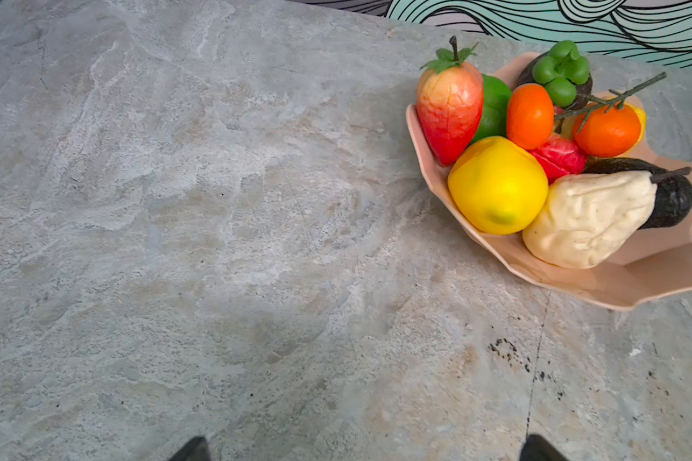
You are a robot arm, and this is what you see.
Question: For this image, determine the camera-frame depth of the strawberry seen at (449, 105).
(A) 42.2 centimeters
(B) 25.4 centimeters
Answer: B

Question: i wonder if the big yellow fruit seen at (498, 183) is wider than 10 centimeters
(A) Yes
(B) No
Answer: B

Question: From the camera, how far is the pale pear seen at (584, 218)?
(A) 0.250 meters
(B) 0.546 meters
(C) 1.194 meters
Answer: A

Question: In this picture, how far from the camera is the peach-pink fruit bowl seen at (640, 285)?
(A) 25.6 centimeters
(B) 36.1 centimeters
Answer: A

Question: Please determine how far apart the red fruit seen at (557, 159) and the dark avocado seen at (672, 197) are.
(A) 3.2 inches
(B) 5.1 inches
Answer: A

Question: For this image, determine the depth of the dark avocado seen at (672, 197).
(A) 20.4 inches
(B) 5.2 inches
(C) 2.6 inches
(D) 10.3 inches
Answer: D

